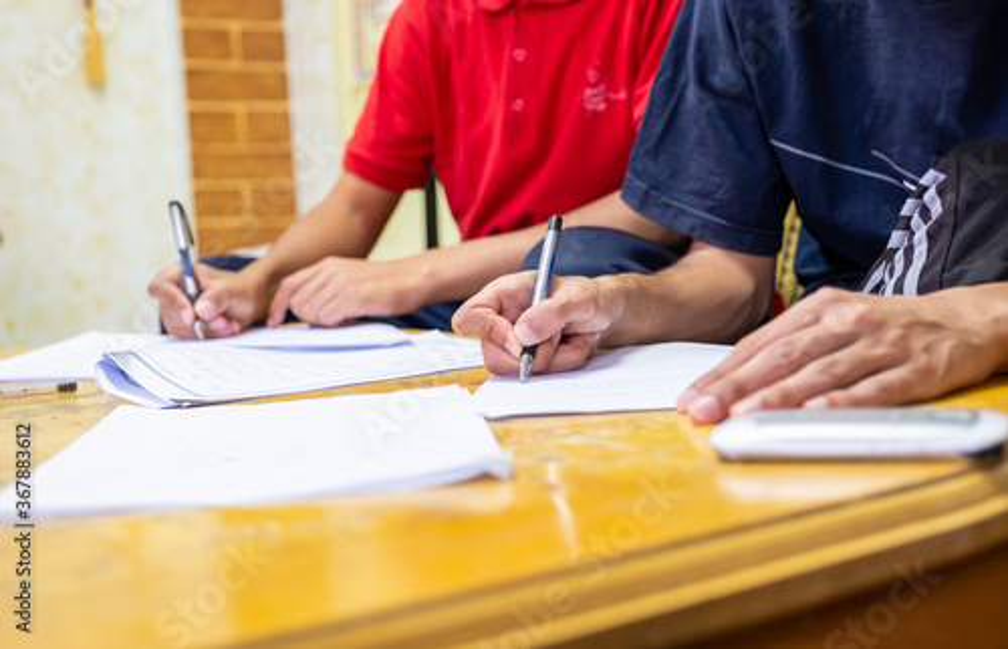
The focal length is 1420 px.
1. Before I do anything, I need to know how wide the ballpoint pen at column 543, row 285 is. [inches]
0.4 in
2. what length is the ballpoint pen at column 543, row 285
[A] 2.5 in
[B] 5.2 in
[B]
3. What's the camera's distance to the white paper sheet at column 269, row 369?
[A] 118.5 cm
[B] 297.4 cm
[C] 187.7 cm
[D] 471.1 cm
[A]
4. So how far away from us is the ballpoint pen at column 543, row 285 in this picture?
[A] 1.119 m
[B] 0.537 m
[A]
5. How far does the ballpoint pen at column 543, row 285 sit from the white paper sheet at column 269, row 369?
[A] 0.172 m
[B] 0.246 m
[B]
